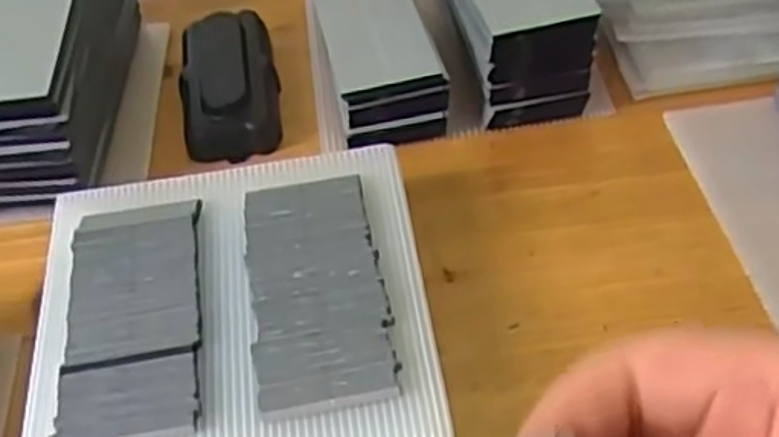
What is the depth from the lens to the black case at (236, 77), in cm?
49.3
